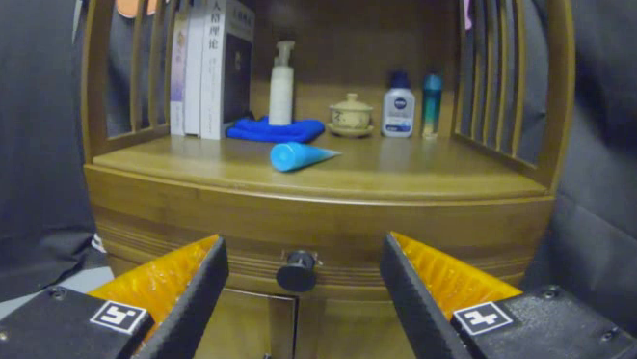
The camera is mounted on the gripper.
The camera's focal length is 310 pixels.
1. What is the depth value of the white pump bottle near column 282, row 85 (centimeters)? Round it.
54 cm
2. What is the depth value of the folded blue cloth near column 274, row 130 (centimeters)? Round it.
48 cm
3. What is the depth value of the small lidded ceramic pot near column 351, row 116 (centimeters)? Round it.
52 cm
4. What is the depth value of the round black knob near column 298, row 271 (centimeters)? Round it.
26 cm
